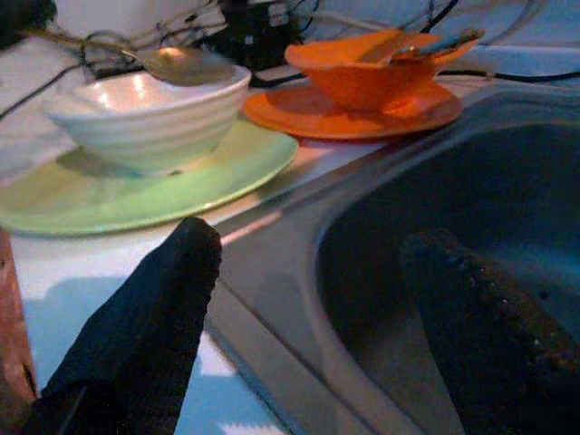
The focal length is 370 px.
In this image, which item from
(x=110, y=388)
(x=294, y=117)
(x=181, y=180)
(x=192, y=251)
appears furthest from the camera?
(x=294, y=117)

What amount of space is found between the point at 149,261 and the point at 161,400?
0.090 ft

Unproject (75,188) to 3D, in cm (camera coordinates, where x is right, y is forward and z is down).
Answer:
(-16.6, 29.1, -1.6)

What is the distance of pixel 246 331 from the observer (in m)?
0.160

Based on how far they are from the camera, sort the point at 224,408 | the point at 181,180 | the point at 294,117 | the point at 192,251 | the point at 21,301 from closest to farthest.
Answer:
the point at 192,251 < the point at 224,408 < the point at 21,301 < the point at 181,180 < the point at 294,117

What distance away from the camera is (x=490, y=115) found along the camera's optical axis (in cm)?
34.5

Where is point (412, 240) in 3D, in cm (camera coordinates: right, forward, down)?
(3.4, 9.6, 0.8)

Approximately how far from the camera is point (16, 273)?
219mm

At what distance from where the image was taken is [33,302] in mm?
197

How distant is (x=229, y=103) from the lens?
0.260 meters

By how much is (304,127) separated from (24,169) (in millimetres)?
290

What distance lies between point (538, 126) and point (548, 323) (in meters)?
0.336

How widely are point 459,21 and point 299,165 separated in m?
0.331

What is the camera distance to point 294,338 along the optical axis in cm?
15.5

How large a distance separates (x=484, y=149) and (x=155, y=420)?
1.108 feet

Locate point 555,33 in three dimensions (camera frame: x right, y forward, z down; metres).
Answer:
(0.294, 0.389, -0.188)

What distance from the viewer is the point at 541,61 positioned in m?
0.404

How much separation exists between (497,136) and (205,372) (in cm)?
31.4

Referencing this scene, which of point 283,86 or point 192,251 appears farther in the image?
point 283,86

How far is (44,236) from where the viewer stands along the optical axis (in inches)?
9.75

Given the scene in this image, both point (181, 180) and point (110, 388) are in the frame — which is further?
point (181, 180)

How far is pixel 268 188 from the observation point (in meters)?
0.261

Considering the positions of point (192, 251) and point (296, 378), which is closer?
point (192, 251)
